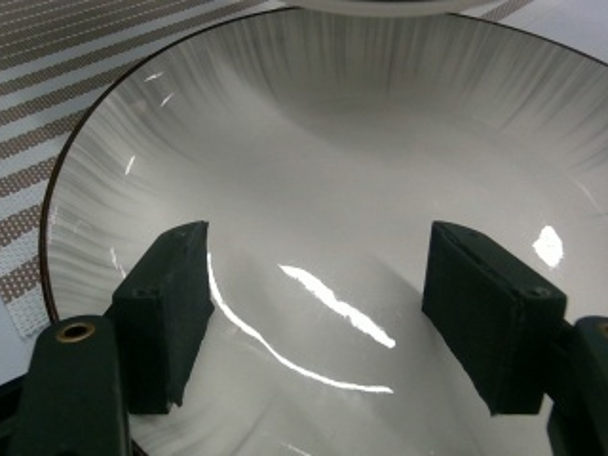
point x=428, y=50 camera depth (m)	0.167
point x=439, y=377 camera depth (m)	0.103
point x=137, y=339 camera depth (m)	0.065
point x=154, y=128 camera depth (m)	0.134
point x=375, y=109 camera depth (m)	0.165
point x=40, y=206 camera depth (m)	0.146
